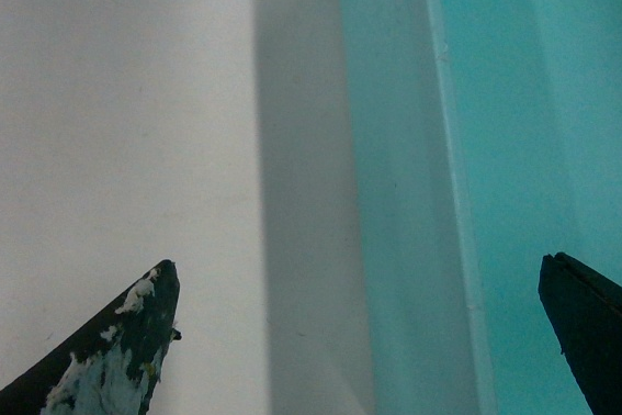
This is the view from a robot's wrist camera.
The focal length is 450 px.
Is the blue bin at pixel (x=505, y=24) on the gripper's right or left side?
Right, I think.
What advance is still needed to bring the fingertips level with the blue bin at pixel (x=505, y=24)? Measure in metres.
Approx. 0.147 metres.
